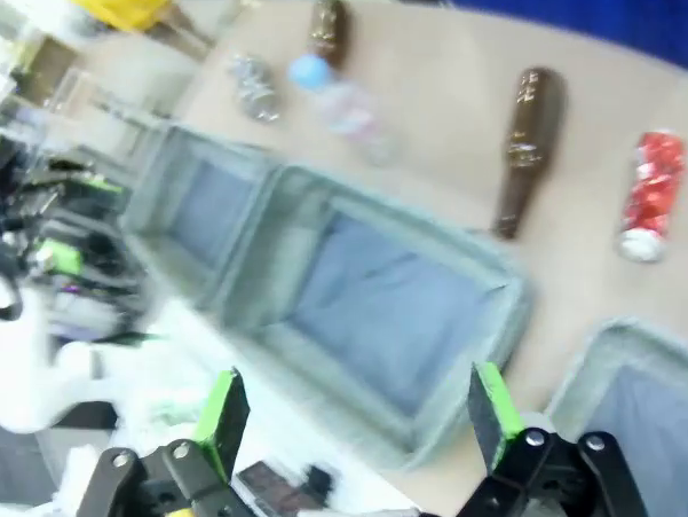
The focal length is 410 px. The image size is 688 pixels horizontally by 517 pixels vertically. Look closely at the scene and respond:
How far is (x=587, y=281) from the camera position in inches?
14.32

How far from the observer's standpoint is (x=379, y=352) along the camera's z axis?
17.74 inches

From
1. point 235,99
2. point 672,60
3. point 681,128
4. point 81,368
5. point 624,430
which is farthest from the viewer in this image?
point 235,99

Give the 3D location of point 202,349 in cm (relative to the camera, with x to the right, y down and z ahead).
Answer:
(-29.1, 18.4, 80.7)

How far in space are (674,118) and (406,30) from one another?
1.291 feet

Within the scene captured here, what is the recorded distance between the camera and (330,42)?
575 mm

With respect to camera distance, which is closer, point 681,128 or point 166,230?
point 681,128

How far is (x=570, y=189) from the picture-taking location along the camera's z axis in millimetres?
394

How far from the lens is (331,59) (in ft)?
1.914

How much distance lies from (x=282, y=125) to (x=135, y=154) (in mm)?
2065

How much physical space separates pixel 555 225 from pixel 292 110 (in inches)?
16.84

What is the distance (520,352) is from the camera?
0.381 meters

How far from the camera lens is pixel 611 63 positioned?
0.395 meters

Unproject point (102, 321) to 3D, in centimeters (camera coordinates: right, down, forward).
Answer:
(-123.1, 31.4, 186.1)

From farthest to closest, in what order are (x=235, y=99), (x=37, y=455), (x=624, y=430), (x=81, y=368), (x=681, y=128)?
(x=37, y=455) > (x=235, y=99) > (x=81, y=368) > (x=681, y=128) > (x=624, y=430)

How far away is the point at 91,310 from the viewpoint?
5.996 feet

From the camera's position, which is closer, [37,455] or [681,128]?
[681,128]

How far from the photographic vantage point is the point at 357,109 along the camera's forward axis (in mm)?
428

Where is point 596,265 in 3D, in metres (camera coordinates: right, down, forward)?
(0.252, 0.006, 0.362)

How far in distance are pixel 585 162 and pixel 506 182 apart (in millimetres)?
101

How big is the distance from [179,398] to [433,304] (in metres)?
0.590

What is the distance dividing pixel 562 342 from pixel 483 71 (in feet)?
1.125

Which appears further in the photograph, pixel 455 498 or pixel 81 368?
pixel 81 368
